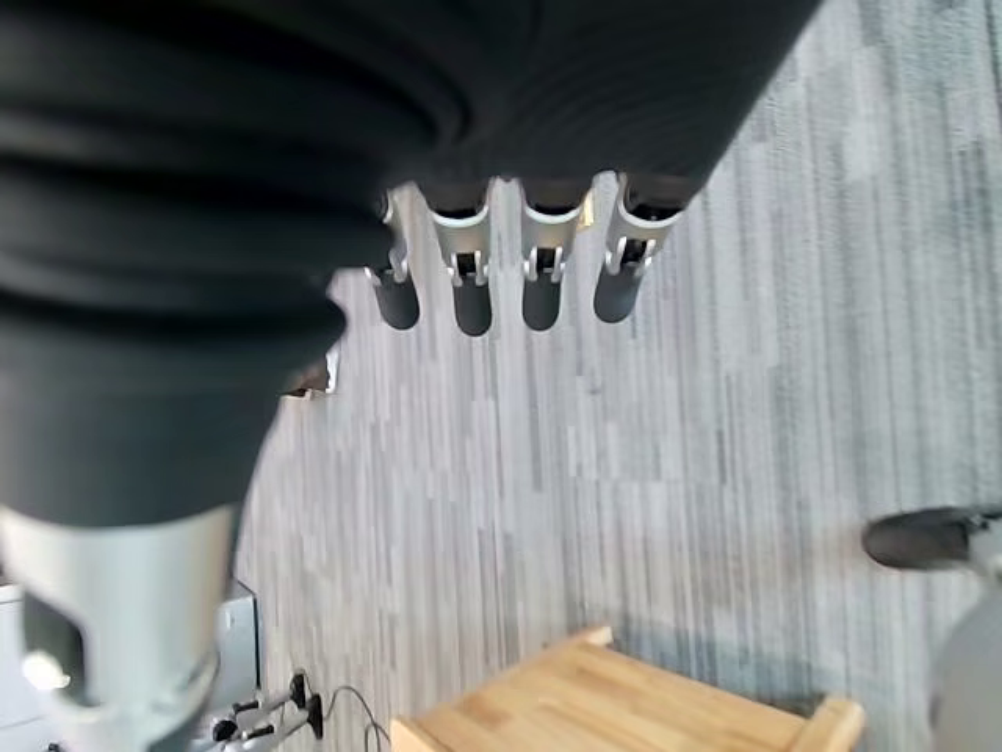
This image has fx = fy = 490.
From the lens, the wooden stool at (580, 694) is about 62.6 cm away.
